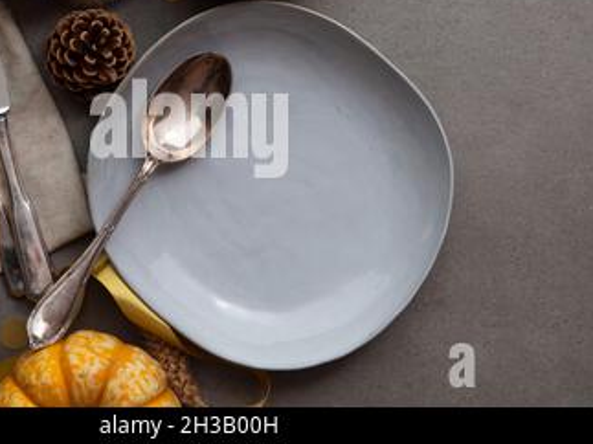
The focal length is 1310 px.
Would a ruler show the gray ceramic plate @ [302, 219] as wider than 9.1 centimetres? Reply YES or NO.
YES.
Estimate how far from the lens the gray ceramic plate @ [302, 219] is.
82.4 centimetres.
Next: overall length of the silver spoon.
21.2 centimetres.
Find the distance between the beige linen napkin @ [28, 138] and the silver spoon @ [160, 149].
8.3 centimetres.
